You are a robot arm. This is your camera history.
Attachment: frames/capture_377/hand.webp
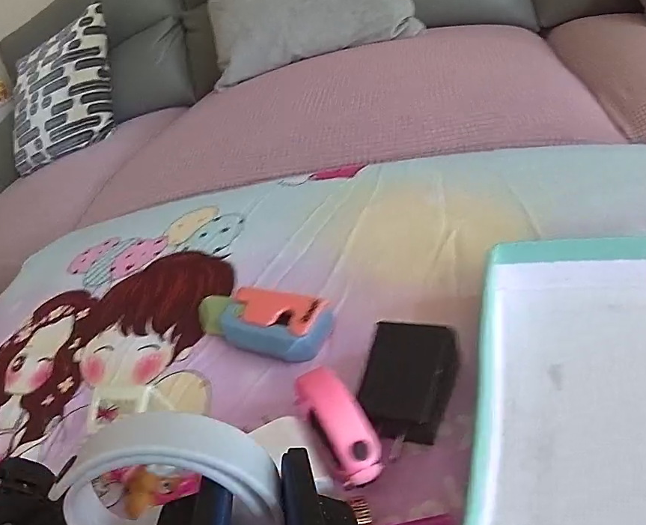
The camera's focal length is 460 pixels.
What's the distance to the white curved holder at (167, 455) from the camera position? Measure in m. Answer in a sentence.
The white curved holder at (167, 455) lies at roughly 0.093 m from the camera.
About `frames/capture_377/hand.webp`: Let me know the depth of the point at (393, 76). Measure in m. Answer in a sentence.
The camera's distance to the point at (393, 76) comes out to 0.595 m.
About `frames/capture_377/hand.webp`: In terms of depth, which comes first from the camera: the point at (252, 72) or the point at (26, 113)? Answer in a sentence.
From the camera's viewpoint, the closer of the point at (252, 72) and the point at (26, 113) is the point at (252, 72).
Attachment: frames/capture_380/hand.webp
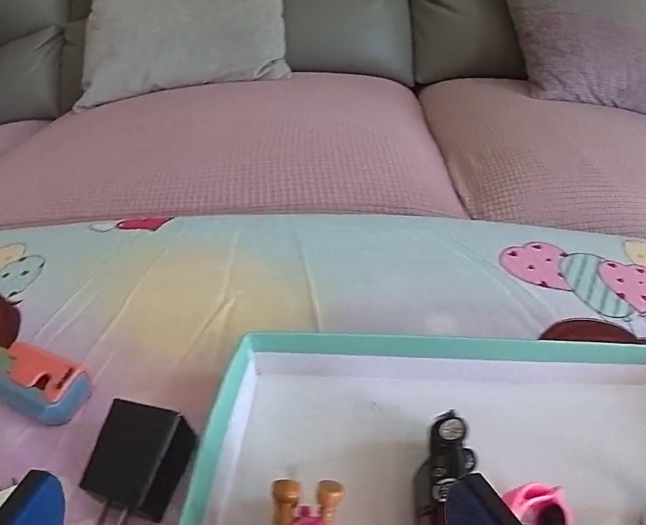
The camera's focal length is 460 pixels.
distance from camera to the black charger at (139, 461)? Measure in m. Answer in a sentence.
From the viewpoint of this photo, the black charger at (139, 461) is 0.182 m away.
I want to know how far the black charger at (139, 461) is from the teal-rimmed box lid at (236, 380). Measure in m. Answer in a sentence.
A straight line from the black charger at (139, 461) to the teal-rimmed box lid at (236, 380) would be 0.062 m long.
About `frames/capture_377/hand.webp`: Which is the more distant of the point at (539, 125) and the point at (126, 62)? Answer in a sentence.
Looking at the point at (539, 125) and the point at (126, 62), the one further back is the point at (126, 62).
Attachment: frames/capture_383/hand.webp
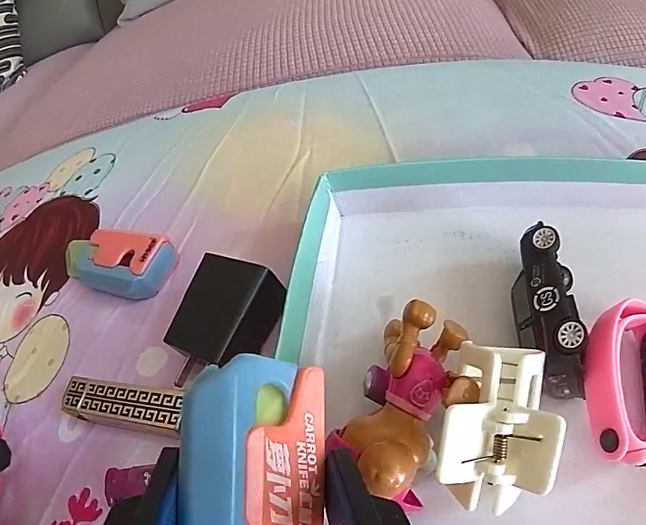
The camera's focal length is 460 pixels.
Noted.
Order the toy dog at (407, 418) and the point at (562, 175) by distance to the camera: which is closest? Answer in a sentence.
From the camera's viewpoint, the closer of the toy dog at (407, 418) and the point at (562, 175) is the toy dog at (407, 418).
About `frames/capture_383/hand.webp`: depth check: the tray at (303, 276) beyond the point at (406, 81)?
nope
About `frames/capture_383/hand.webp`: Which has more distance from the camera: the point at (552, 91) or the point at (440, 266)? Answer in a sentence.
Comparing how far the point at (440, 266) and the point at (552, 91) are from the camera, the farther is the point at (552, 91).
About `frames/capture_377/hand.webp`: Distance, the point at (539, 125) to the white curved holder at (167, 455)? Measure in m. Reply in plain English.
Straight-line distance, the point at (539, 125) to the white curved holder at (167, 455): 0.453 m.
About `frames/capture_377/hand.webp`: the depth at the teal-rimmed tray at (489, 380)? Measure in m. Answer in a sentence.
Along the camera's viewing axis, the teal-rimmed tray at (489, 380) is 0.183 m out.
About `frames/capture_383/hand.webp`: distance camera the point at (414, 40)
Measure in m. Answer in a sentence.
The depth of the point at (414, 40) is 0.406 m.
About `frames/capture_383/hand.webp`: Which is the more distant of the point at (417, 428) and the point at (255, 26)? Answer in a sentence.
Comparing the point at (417, 428) with the point at (255, 26), the object at greater depth is the point at (255, 26).
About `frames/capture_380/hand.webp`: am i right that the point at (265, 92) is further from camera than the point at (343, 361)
yep
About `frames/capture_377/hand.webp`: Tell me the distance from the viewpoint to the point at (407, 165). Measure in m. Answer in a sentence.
The point at (407, 165) lies at roughly 0.397 m from the camera.
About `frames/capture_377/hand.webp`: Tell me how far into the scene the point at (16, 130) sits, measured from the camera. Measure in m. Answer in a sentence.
The point at (16, 130) sits 1.042 m from the camera.
